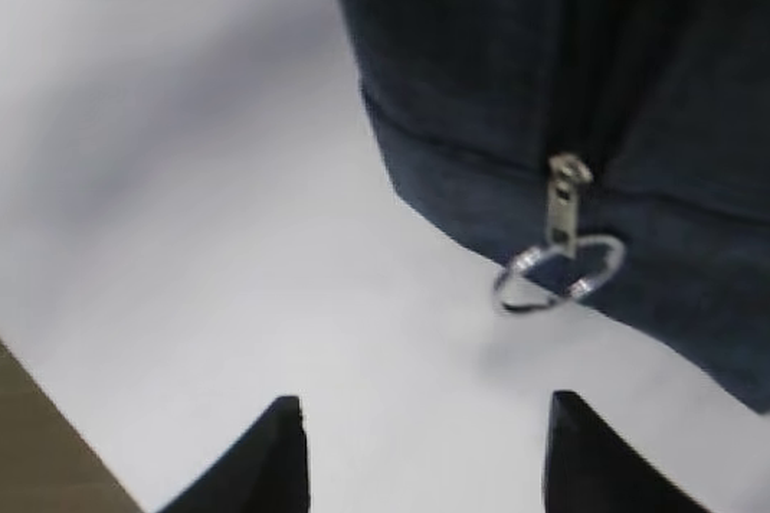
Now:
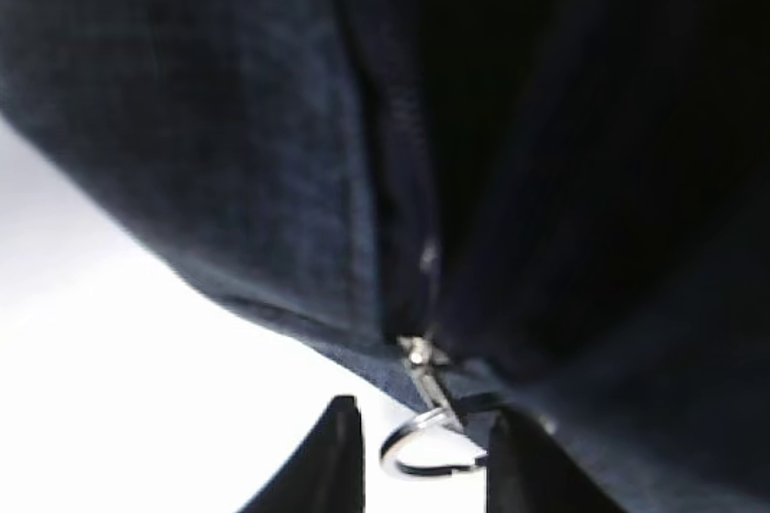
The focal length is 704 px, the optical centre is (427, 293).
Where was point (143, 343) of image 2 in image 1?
[305, 252]
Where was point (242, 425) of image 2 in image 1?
[392, 313]
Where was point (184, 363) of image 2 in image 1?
[341, 266]
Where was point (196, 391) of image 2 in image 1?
[352, 288]
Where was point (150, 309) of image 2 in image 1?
[309, 224]
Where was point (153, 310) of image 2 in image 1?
[312, 225]
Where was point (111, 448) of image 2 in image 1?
[285, 336]
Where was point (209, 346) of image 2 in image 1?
[361, 252]
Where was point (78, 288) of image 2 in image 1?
[249, 211]
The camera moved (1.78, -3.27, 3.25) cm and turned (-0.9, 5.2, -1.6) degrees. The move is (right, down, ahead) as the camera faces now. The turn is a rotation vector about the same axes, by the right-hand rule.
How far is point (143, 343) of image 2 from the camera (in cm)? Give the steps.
In image 1: (305, 252)
Lens distortion: small
Corrected for the turn = (305, 252) rotated by (0.9, -5.2, 1.6) degrees = (239, 236)
Parallax in y = 236 - 343 = -107 px
Pixels from centre = 236 - 293 = -57 px
Depth = (focal length * move down - pixels from centre * move ahead) / parallax = (704 * (-3.27) - (-57) * 3.25) / (-107) = (-2302.08 - (-185.25)) / (-107) = -2116.83 / (-107) = 19.8 cm
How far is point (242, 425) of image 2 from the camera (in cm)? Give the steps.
In image 1: (392, 313)
Lens distortion: small
Corrected for the turn = (392, 313) rotated by (0.9, -5.2, 1.6) degrees = (327, 300)
Parallax in y = 300 - 425 = -125 px
Pixels from centre = 300 - 293 = 7 px
Depth = (focal length * move down - pixels from centre * move ahead) / parallax = (704 * (-3.27) - 7 * 3.25) / (-125) = (-2302.08 - 22.75) / (-125) = -2324.83 / (-125) = 18.6 cm
